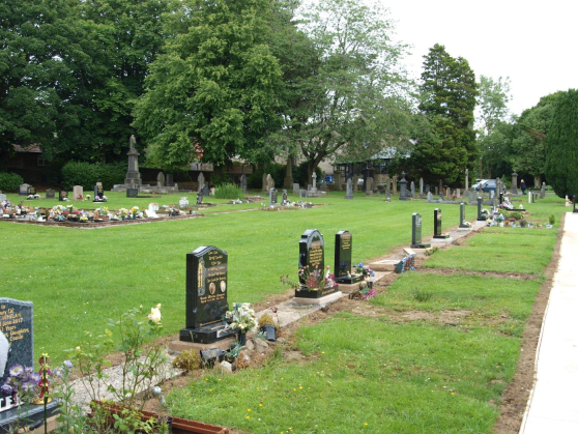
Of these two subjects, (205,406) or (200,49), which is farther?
(200,49)

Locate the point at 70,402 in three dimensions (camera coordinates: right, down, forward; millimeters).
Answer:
(-1523, 1295, 3975)

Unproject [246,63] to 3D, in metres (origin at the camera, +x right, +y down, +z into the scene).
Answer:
(-3.08, -10.98, 40.48)

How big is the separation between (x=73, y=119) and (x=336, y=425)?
41.1 meters

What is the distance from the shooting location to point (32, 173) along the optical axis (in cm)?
4585

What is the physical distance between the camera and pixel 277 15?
46.4 meters

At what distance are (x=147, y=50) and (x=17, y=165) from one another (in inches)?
567

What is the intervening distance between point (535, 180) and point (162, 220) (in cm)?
5842

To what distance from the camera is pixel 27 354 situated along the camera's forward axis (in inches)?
184

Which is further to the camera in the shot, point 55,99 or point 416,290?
point 55,99

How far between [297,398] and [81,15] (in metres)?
48.1

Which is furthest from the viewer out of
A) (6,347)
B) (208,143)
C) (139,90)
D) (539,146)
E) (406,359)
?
(539,146)

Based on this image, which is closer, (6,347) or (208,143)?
(6,347)

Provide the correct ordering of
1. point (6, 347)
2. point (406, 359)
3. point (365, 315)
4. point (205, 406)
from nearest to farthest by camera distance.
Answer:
point (6, 347) → point (205, 406) → point (406, 359) → point (365, 315)

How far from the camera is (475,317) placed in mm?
8630

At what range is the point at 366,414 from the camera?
197 inches

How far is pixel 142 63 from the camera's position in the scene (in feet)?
152

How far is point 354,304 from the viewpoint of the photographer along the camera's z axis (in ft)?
32.0

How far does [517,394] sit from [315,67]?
1649 inches

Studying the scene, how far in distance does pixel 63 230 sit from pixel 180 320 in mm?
11907

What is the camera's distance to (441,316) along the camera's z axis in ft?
28.7

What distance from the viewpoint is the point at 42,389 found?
4115mm

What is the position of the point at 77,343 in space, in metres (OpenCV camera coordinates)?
(-2.52, 1.50, 6.76)
